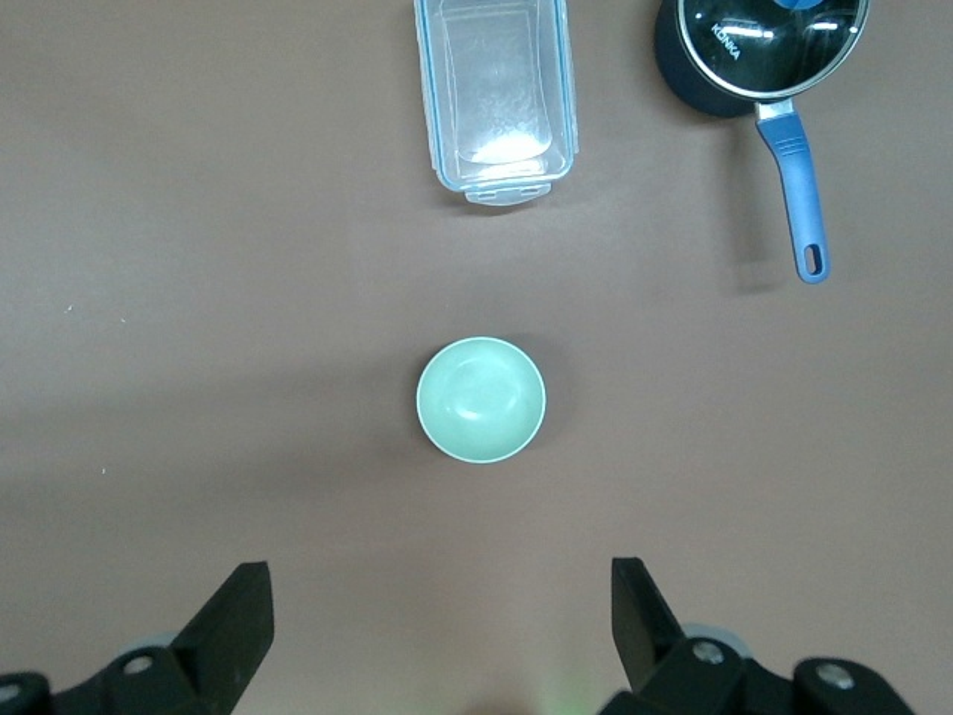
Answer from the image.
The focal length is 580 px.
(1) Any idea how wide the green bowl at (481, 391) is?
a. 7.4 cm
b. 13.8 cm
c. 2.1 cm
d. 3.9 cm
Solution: b
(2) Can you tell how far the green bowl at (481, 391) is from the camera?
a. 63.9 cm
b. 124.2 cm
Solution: a
